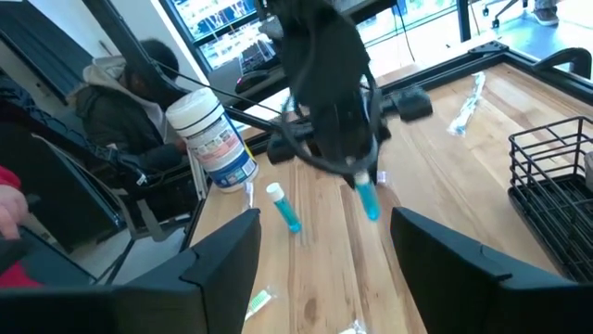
Operator: Want the basket at 554,200 farther from the image centre? Push it from which side, left or right?
Robot: Left
Operator: Which side edge of the image, right or left, would the basket at 554,200 reach first if pushed sideways along the shortest route out?
Robot: Right
